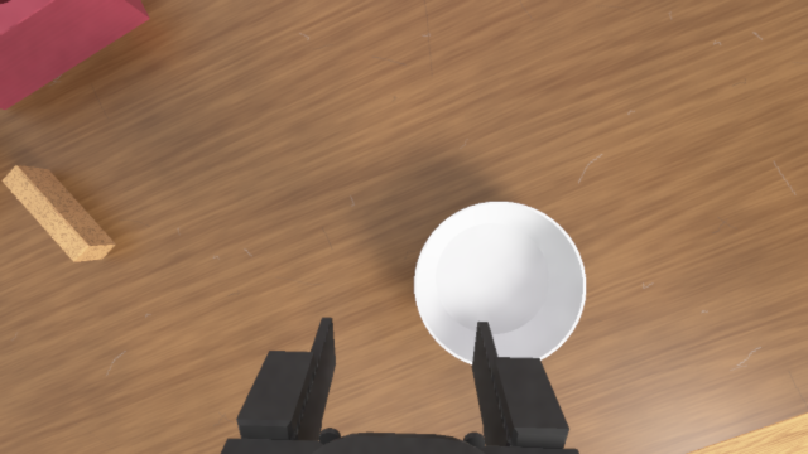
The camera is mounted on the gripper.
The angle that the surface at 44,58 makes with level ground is 90 degrees.
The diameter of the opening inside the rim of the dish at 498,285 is 79 mm.
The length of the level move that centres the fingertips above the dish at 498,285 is 46 mm.
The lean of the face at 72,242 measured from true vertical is 89 degrees.
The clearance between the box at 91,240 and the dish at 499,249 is 184 mm.
